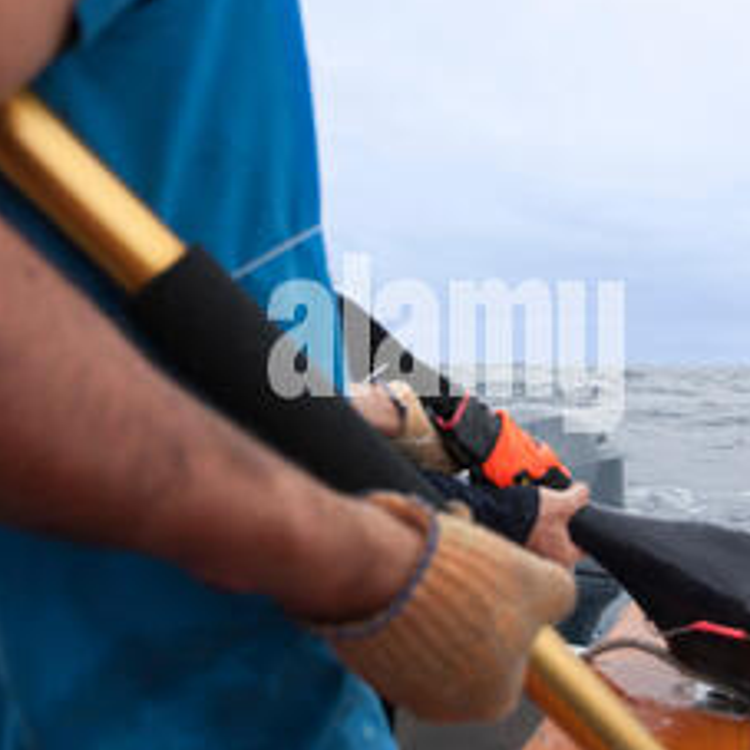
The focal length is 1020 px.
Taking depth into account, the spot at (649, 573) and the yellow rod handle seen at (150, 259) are 88.4 cm apart.
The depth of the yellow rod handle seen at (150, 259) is 51.7 cm.
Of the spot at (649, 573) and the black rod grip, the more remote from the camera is the spot at (649, 573).
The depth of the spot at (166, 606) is 57.8 cm.
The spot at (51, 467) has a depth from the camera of 39.3 cm.
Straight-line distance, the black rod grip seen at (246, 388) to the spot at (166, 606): 13.5 cm.
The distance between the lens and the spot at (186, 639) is 58.3 cm.
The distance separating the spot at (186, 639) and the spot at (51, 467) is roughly 22.2 cm.
